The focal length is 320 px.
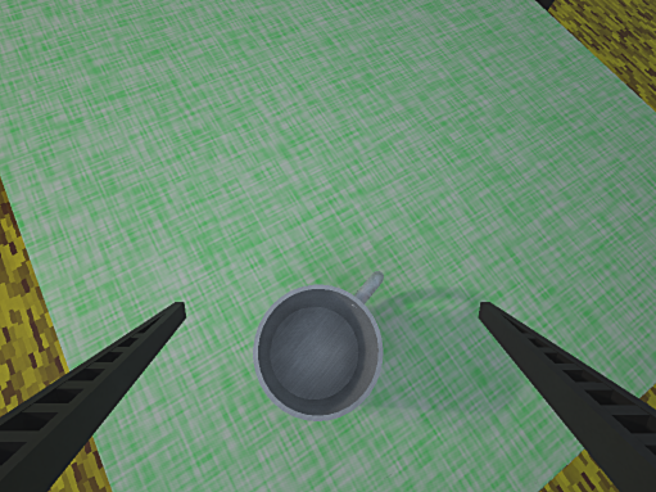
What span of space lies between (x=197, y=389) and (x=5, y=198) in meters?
1.592

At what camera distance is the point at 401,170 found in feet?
1.151

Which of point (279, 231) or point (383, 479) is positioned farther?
point (279, 231)

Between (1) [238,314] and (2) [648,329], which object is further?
(2) [648,329]

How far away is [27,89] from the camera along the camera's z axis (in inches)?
13.80

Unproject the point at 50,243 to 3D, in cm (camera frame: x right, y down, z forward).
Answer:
(-25.7, -0.3, 29.7)

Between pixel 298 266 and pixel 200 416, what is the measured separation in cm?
14.8

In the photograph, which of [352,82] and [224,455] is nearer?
[224,455]

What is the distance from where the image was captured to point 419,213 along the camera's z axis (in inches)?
13.19

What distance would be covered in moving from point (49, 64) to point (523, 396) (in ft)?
1.961

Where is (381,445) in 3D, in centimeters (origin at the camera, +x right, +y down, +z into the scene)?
(4.4, 16.2, 26.3)

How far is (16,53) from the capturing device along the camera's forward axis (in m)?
0.365

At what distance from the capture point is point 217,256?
0.999 ft

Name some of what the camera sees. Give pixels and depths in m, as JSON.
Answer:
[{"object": "mug", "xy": [320, 351], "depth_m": 0.279}]

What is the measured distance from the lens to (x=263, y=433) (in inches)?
10.20

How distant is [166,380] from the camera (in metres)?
0.267

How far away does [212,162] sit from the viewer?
0.337m

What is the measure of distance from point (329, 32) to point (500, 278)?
360 mm
